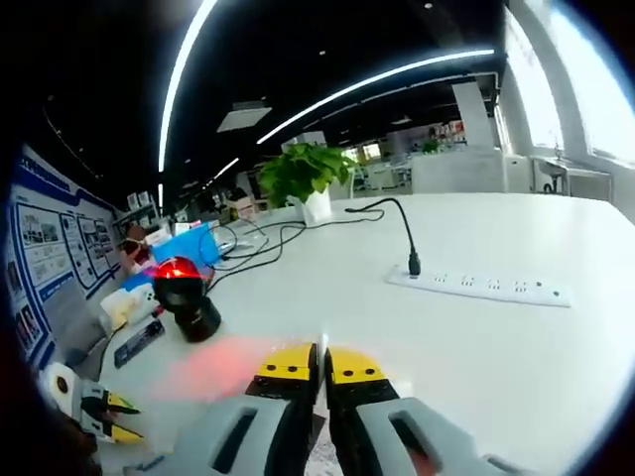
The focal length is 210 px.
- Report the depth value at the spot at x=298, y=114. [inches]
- The estimated depth of the spot at x=298, y=114 from the camera is 151.4 in.
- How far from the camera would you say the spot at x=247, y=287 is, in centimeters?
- The distance between the lens and the spot at x=247, y=287 is 42.3 cm.
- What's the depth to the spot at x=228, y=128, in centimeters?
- The depth of the spot at x=228, y=128 is 345.6 cm.
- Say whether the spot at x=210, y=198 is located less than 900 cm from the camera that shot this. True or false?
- true
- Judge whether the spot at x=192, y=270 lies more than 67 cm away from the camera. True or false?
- false
